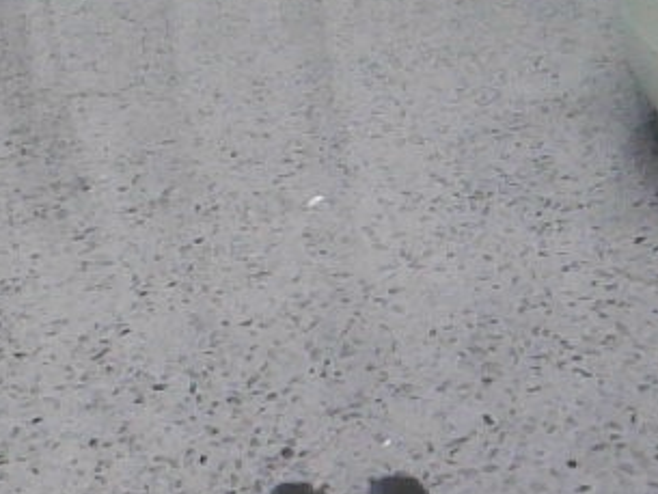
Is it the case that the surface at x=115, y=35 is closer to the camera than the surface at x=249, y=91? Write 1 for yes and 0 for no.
0

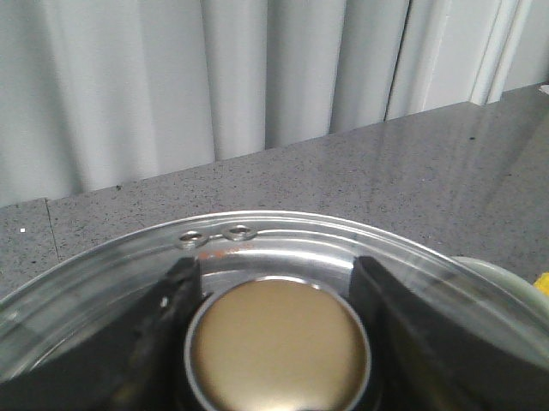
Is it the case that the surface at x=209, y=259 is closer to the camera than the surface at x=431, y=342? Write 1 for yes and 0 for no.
0

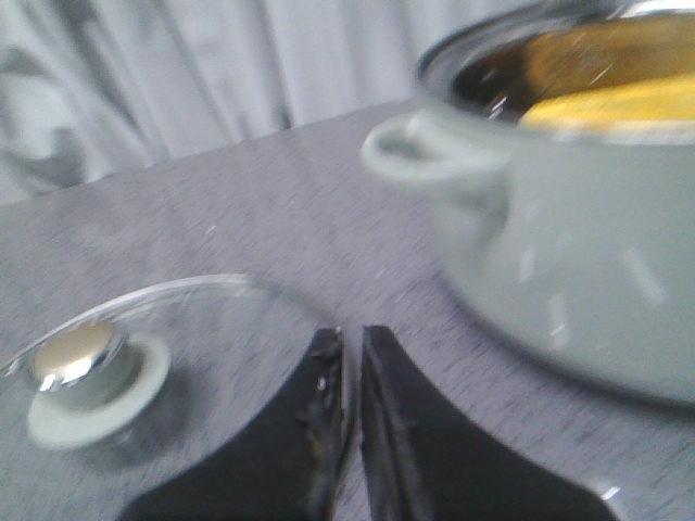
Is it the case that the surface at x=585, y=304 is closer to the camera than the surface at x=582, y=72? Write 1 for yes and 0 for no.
1

